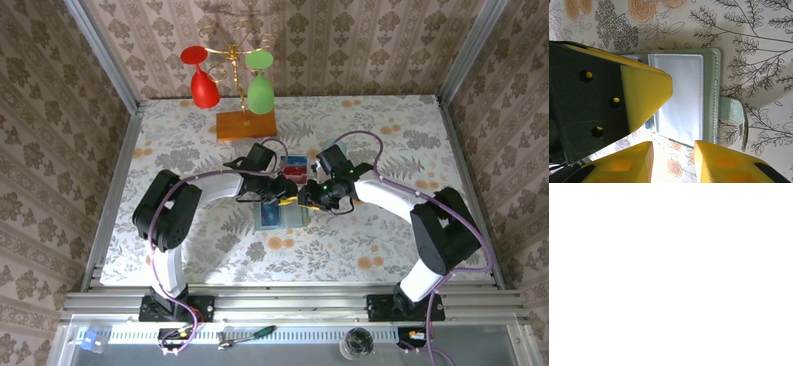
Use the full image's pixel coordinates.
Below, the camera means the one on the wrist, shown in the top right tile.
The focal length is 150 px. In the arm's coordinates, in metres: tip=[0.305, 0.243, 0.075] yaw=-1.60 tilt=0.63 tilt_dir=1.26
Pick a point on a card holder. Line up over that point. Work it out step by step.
Card holder: at (682, 99)
Going straight down, the gripper lands at: (707, 116)
Offset right in the picture ≈ -0.026 m
Offset up in the picture ≈ 0.012 m
Picture right, in the arm's axes = (cos(yaw), sin(yaw)) = (cos(-1.60), sin(-1.60)) = (-0.029, -1.000)
Picture up, in the arm's axes = (-sin(yaw), cos(yaw)) = (1.000, -0.029)
Move = offset right × picture right + offset up × picture up = -0.026 × (-0.029, -1.000) + 0.012 × (1.000, -0.029) = (0.013, 0.026) m
New position = tip + move = (0.305, 0.243) + (0.013, 0.026) = (0.318, 0.269) m
Distance to move = √(0.013² + 0.026²) = 0.029 m
Already lined up (within 0.02 m)? 0.029 ≥ 0.02, so no
